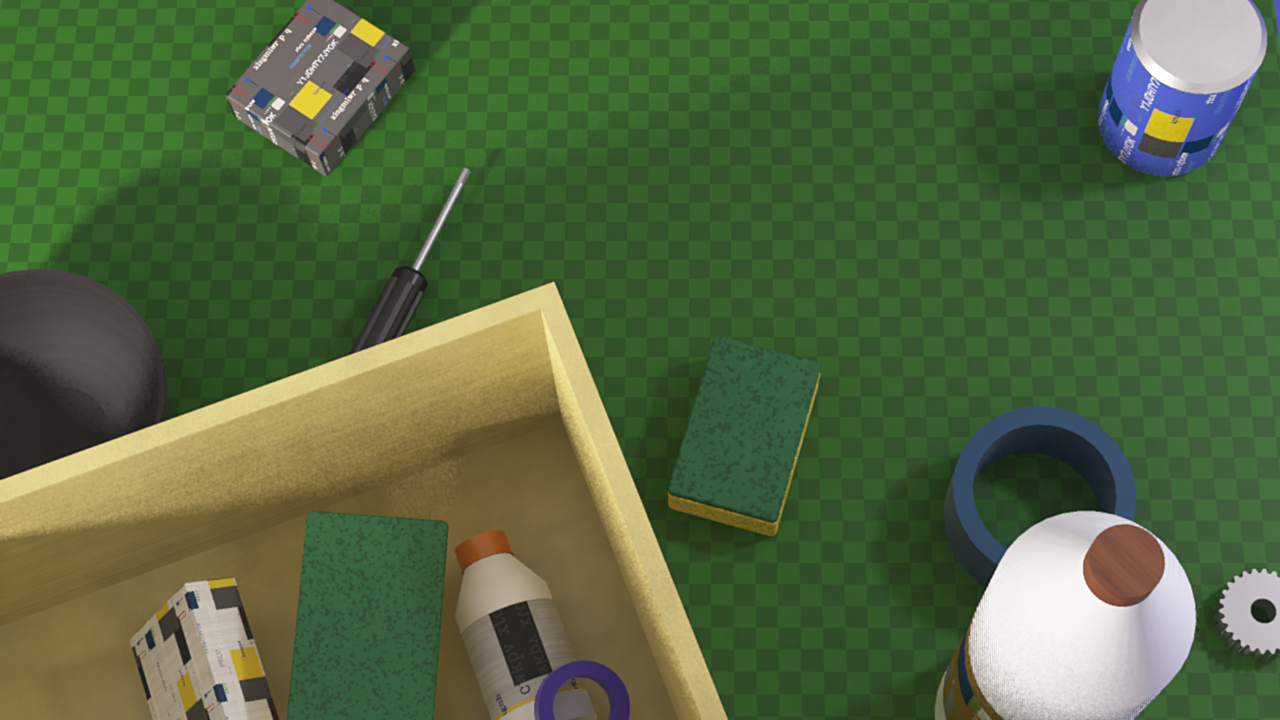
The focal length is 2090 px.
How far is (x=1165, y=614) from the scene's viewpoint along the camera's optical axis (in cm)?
86.4

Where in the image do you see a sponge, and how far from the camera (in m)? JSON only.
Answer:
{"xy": [744, 435], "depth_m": 1.145}

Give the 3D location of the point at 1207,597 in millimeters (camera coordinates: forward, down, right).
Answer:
(1138, 129, 309)

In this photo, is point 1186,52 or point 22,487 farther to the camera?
point 1186,52

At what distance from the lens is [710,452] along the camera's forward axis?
1142 mm

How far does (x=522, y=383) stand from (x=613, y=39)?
26.9 cm

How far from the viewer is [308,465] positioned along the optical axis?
110.2cm

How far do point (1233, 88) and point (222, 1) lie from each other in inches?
23.84

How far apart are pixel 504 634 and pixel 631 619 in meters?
0.085

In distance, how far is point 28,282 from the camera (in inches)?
45.78

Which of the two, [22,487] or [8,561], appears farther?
[8,561]

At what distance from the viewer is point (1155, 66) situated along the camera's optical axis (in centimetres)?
113.3

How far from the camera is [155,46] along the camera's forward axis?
128.0cm

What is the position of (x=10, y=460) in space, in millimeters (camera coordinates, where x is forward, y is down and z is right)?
(1182, 57, -356)

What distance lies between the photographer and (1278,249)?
3.971 ft

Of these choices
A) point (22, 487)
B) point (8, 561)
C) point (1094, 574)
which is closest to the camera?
point (1094, 574)

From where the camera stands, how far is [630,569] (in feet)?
3.499

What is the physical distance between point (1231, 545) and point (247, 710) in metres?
0.537
